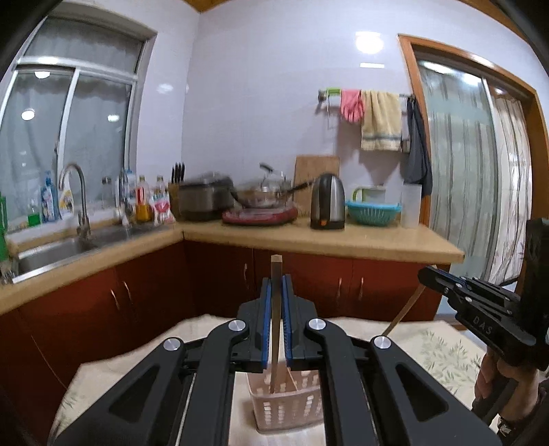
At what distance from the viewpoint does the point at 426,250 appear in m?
0.56

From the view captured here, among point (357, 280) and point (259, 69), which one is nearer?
point (357, 280)

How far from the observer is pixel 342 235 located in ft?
2.50

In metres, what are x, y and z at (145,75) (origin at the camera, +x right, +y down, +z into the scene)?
(-0.943, -1.127, 0.987)

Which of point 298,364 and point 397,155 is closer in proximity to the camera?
point 298,364

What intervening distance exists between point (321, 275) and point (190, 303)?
0.67 m

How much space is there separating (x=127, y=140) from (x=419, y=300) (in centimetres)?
186.9

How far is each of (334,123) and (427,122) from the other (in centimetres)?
58.7

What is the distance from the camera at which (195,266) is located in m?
0.92

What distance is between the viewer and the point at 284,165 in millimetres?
1254

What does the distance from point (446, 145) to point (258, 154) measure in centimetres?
137.0

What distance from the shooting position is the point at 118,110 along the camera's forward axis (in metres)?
1.01

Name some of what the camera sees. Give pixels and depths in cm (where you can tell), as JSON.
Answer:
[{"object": "kettle", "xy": [328, 200], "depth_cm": 79.6}, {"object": "pink slotted utensil basket", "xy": [288, 408], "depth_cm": 21.0}, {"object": "counter", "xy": [343, 240], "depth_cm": 69.6}, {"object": "brown chopstick", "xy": [275, 271]}]

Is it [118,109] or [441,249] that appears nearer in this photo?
[441,249]

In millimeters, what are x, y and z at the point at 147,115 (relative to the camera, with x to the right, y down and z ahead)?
(-915, -820, 1119)

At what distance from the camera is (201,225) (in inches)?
38.16

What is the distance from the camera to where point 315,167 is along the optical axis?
1161 millimetres

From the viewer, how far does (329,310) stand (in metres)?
0.72
